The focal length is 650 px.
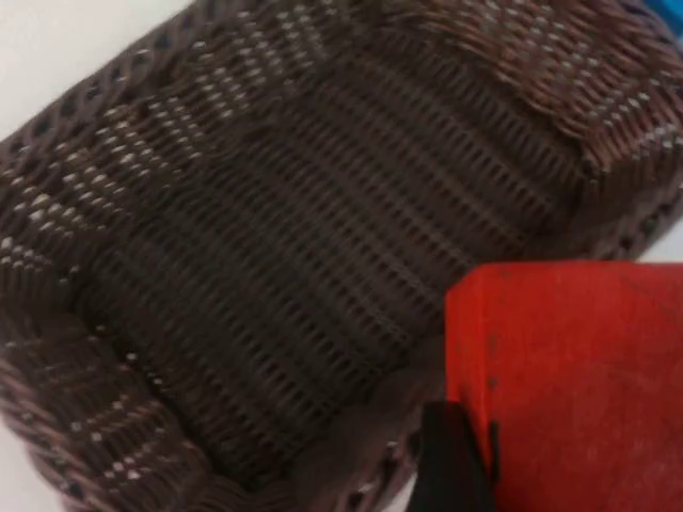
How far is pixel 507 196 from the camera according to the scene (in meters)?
0.308

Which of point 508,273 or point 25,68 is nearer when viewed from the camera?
point 508,273

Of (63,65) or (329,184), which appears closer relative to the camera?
(329,184)

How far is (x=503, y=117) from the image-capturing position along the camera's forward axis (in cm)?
31.7

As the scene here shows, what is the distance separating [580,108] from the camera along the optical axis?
0.303 meters

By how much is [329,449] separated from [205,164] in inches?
5.62

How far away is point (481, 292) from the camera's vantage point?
0.097 metres

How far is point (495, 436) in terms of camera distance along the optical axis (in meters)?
0.093

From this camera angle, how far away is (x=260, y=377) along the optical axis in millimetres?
283

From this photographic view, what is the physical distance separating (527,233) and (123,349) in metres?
0.189

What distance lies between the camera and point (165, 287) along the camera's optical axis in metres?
0.293

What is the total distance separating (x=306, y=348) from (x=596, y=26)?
0.605 ft

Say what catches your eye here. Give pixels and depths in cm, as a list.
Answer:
- red cube [570, 384]: 9.3 cm

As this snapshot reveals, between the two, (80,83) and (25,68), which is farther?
(25,68)

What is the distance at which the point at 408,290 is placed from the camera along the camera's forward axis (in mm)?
294

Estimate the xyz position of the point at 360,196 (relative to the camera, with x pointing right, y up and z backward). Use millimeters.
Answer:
(6, 33, -305)

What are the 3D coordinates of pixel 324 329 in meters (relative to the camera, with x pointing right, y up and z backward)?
(-0.009, -0.027, -0.288)

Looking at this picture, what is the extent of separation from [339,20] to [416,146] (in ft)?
0.229
